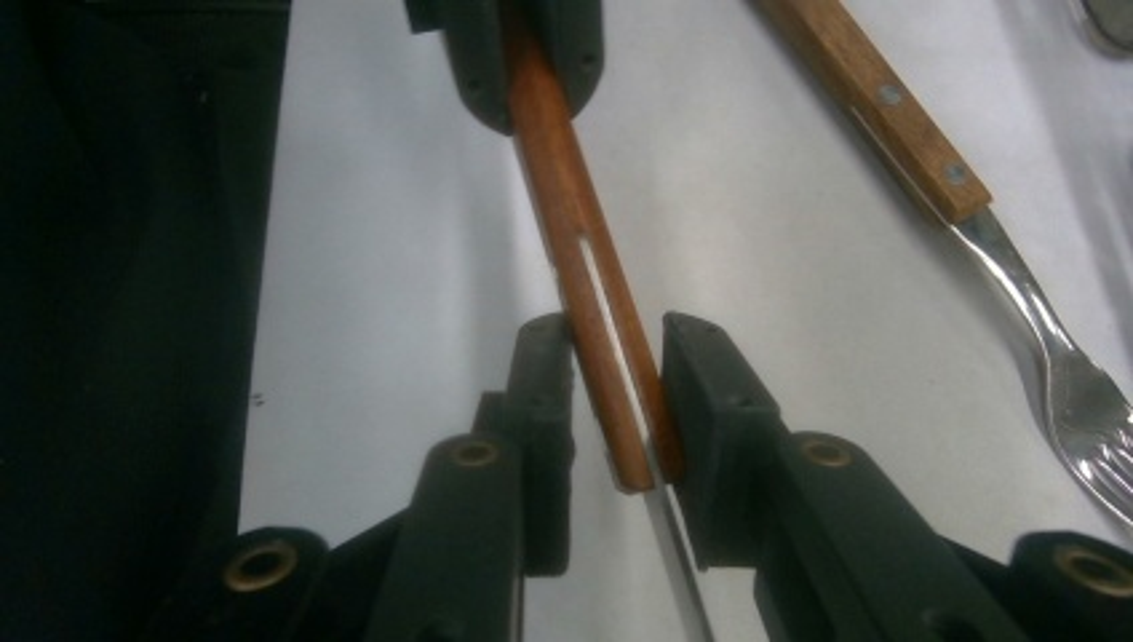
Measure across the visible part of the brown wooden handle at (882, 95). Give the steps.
Actual size ≈ 1.4 cm
Edges: (856, 117), (900, 82)
Size in pixels = √((900 - 856)² + (117 - 82)²) = 56 px
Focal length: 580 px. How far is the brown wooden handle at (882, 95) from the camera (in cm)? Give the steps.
Distance = focal length · actual size / size in pixels = 580 · 1.4 / 56 = 14.5 cm
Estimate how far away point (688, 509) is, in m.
0.077
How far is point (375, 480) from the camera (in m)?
0.129
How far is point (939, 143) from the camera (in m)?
0.148
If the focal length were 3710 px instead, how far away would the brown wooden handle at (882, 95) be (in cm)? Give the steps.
Distance = focal length · actual size / size in pixels = 3710 · 1.4 / 56 = 92.8 cm
